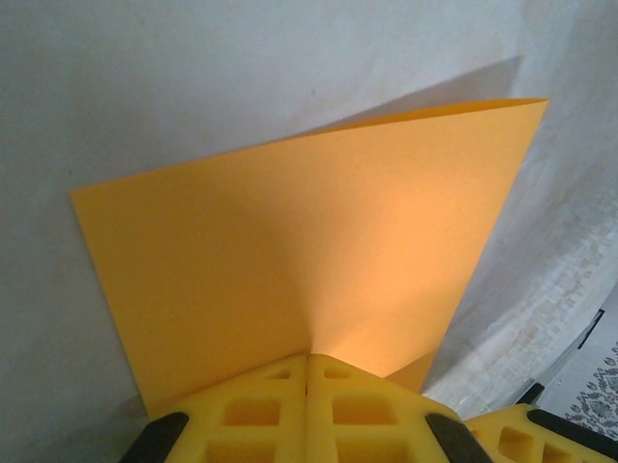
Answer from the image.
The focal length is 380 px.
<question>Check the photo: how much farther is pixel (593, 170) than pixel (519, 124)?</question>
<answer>3.1 inches.</answer>
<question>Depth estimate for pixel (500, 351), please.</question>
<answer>9.3 inches.</answer>
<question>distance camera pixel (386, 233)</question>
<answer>3.4 inches.</answer>
